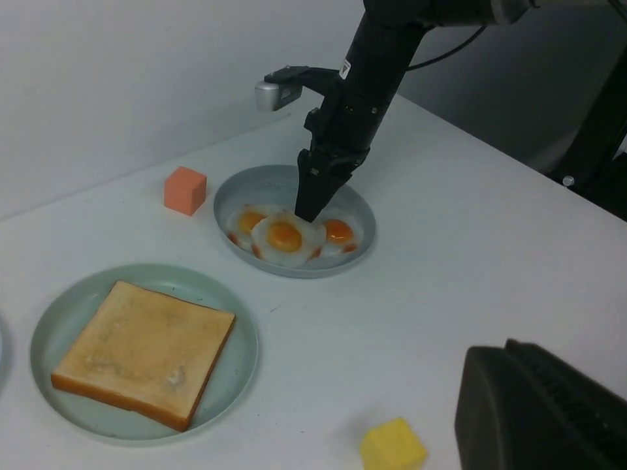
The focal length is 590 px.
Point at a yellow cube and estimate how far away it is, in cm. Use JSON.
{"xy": [392, 446], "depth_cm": 44.8}
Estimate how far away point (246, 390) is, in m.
0.505
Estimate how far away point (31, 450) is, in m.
0.441
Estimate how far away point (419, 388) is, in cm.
53.5
